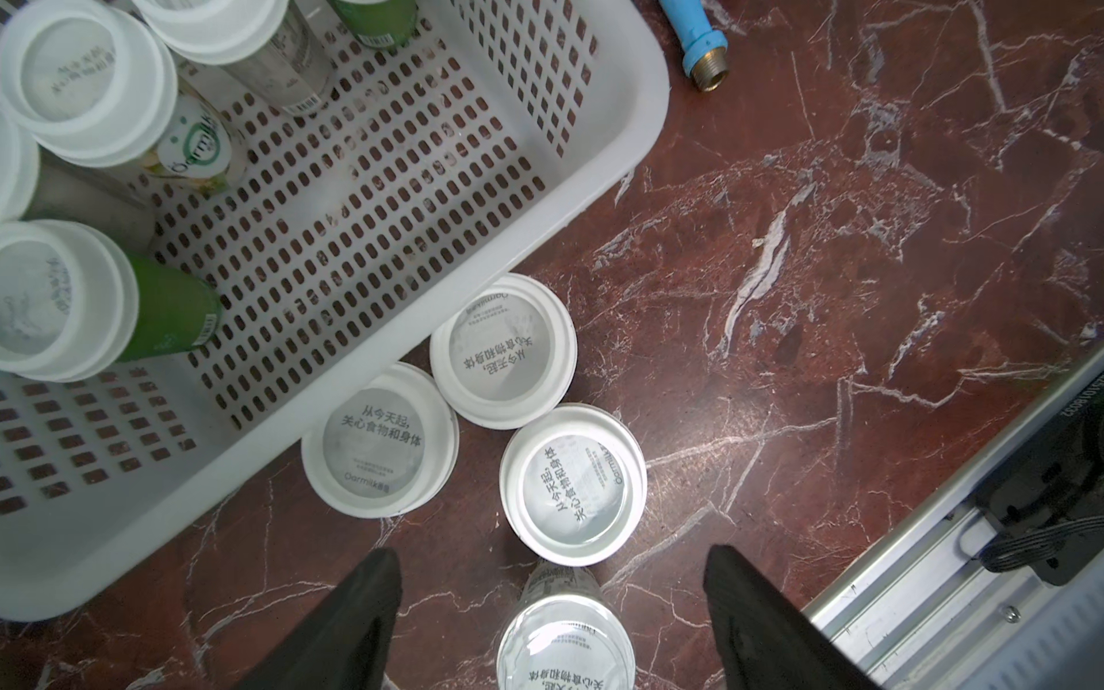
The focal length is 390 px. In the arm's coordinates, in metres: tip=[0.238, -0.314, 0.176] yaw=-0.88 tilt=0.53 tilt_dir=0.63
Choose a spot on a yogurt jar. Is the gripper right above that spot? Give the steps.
Yogurt jar: pixel (572, 475)
Going straight down, the gripper lands at: (545, 465)
Error right in the picture: about 0.014 m
Error up in the picture: about -0.005 m
Picture right, in the arm's axes = (cos(yaw), sin(yaw)) = (cos(-0.88), sin(-0.88)) = (0.637, -0.771)
Picture up, in the arm's axes = (-sin(yaw), cos(yaw)) = (0.771, 0.637)
Move = error right * picture right + error up * picture up = 0.014 * (0.637, -0.771) + (-0.005) * (0.771, 0.637) = (0.005, -0.014) m
Goal = tip + move = (0.238, -0.314) + (0.005, -0.014) = (0.243, -0.328) m
Length of the move = sqrt(0.005^2 + (-0.014)^2) = 0.015 m
Lined up (within 0.02 m)? 0.015 < 0.02, so yes
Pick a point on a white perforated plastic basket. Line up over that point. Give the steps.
White perforated plastic basket: pixel (473, 135)
Going straight down, the gripper lands at: (545, 465)
Error right in the picture: about -0.046 m
Error up in the picture: about 0.192 m
Picture right, in the arm's axes = (cos(yaw), sin(yaw)) = (cos(-0.88), sin(-0.88)) = (0.637, -0.771)
Picture up, in the arm's axes = (-sin(yaw), cos(yaw)) = (0.771, 0.637)
Move = error right * picture right + error up * picture up = -0.046 * (0.637, -0.771) + 0.192 * (0.771, 0.637) = (0.119, 0.158) m
Goal = tip + move = (0.238, -0.314) + (0.119, 0.158) = (0.357, -0.156) m
Length of the move = sqrt(0.119^2 + 0.158^2) = 0.198 m
Lined up to begin with (within 0.02 m)? 0.198 >= 0.02, so no
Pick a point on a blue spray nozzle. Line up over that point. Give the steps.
Blue spray nozzle: pixel (703, 41)
Going straight down, the gripper lands at: (545, 465)
Error right in the picture: about 0.103 m
Error up in the picture: about 0.237 m
Picture right, in the arm's axes = (cos(yaw), sin(yaw)) = (cos(-0.88), sin(-0.88)) = (0.637, -0.771)
Picture up, in the arm's axes = (-sin(yaw), cos(yaw)) = (0.771, 0.637)
Move = error right * picture right + error up * picture up = 0.103 * (0.637, -0.771) + 0.237 * (0.771, 0.637) = (0.248, 0.072) m
Goal = tip + move = (0.238, -0.314) + (0.248, 0.072) = (0.486, -0.242) m
Length of the move = sqrt(0.248^2 + 0.072^2) = 0.258 m
Lined up to begin with (within 0.02 m)? 0.258 >= 0.02, so no
